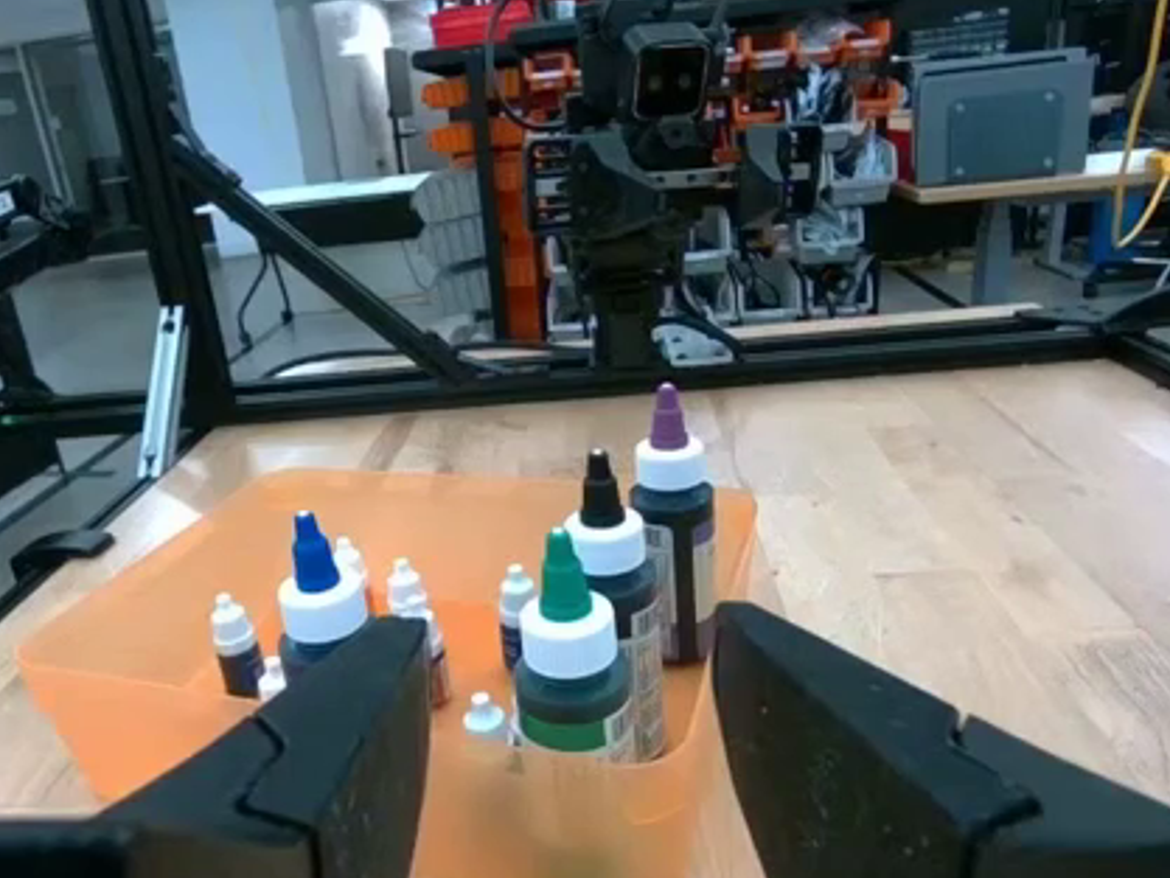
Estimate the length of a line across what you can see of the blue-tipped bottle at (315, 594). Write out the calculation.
True span ≈ 2.7 cm
Edges: (278, 597), (362, 592)
Span in the image = √((362 - 278)² + (597 - 592)²) = 84 px
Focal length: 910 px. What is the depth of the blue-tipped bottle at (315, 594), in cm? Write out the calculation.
Distance = focal length × true span / span in the image = 910 × 2.7 / 84 = 29.2 cm
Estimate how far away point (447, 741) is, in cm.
26.6
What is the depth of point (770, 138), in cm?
53.1
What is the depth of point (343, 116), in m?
3.887
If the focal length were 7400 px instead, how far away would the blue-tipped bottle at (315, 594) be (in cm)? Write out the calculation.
Distance = focal length × true span / span in the image = 7400 × 2.7 / 84 = 237.9 cm
